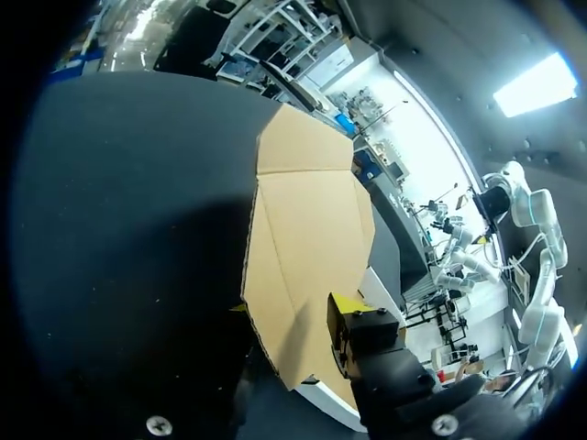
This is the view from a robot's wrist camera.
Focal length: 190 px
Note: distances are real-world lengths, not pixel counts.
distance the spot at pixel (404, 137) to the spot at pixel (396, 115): 0.6 m.
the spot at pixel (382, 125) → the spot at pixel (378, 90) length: 0.9 m.
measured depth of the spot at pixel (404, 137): 3.7 m.
